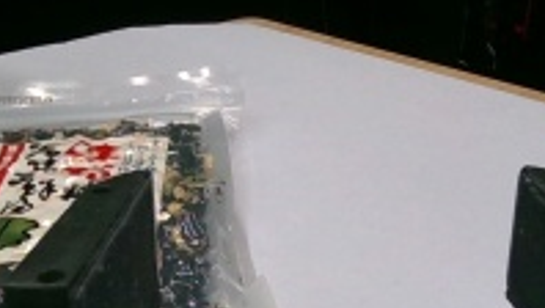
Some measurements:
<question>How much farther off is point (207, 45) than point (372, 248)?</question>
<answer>About 303 mm.</answer>
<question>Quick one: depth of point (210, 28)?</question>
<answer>About 638 mm.</answer>
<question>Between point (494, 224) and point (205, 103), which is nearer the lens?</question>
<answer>Point (494, 224).</answer>
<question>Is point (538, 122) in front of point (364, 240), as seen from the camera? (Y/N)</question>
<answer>N.</answer>
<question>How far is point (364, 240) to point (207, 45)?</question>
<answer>About 349 mm.</answer>
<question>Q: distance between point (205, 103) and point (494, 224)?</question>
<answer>About 224 mm.</answer>
